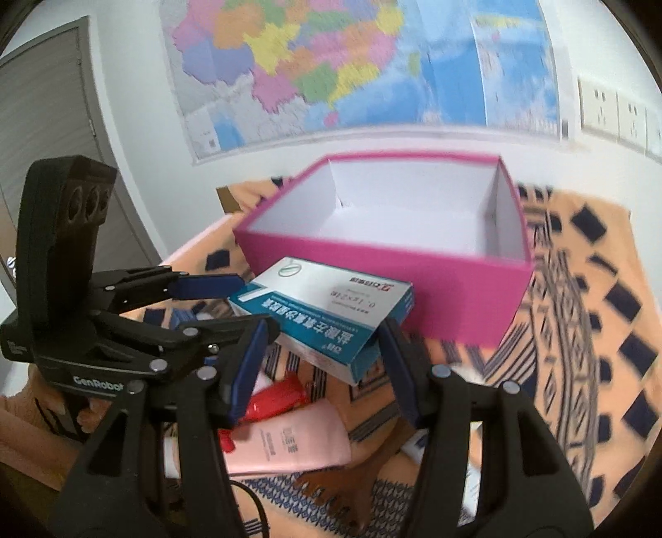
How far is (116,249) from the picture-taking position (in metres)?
1.062

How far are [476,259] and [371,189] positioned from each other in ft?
0.981

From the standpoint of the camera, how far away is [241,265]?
15.96 inches

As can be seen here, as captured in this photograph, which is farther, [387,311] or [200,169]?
[200,169]

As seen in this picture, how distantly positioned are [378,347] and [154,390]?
0.323ft

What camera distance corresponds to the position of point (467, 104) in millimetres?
287

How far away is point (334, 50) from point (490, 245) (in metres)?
0.403

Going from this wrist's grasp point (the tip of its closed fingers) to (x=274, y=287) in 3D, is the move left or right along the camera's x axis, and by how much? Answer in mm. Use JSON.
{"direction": "left", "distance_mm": 32}

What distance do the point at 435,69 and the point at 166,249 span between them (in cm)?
154.0

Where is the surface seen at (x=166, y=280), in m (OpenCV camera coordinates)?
(-0.110, 0.014, 0.157)

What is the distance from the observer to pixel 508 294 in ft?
0.488

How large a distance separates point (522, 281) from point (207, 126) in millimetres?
746

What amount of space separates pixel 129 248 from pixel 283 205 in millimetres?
1300

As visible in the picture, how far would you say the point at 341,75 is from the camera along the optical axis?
14.07 inches

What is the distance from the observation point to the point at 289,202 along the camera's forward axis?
356mm

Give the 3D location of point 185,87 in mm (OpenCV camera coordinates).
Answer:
(-389, -496, 532)

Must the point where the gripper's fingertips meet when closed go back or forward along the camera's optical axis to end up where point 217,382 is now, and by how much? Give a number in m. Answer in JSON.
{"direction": "back", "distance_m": 0.061}

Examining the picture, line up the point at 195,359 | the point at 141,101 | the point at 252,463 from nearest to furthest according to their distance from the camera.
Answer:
the point at 195,359
the point at 252,463
the point at 141,101

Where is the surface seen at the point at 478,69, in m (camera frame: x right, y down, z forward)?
(0.232, -0.281, 0.241)

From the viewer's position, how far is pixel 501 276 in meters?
0.144

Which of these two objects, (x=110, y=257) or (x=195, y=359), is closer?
(x=195, y=359)

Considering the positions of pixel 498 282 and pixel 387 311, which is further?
pixel 498 282

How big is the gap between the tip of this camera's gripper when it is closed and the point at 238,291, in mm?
80

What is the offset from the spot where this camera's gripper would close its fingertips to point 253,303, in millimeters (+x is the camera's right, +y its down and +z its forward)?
(-44, -9, 28)

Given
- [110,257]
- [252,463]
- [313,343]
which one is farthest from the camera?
[110,257]

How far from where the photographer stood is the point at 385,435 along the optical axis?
0.527ft

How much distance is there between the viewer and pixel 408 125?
0.361 meters
